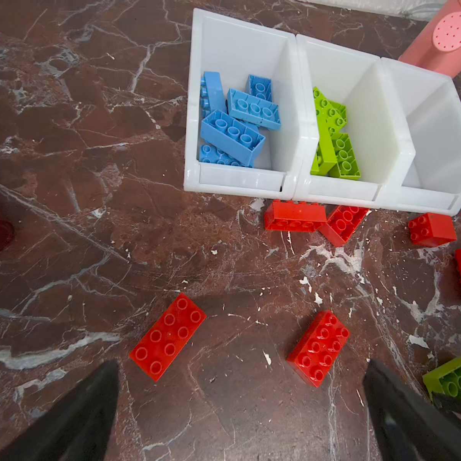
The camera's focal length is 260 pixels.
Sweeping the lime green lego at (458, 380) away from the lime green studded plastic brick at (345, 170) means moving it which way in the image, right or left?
Right.
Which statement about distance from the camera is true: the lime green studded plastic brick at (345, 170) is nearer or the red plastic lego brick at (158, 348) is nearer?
The red plastic lego brick is nearer.
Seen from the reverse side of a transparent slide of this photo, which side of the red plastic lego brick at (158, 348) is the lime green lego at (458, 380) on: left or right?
Left.
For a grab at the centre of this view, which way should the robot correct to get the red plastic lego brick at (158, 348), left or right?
Left.
